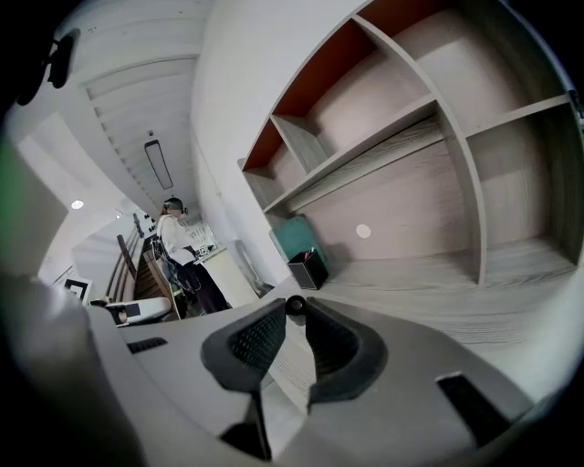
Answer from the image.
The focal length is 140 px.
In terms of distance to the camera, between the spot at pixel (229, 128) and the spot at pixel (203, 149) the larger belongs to the spot at pixel (203, 149).
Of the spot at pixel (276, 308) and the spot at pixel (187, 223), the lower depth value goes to the spot at pixel (276, 308).
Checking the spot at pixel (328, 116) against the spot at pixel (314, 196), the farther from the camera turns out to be the spot at pixel (314, 196).
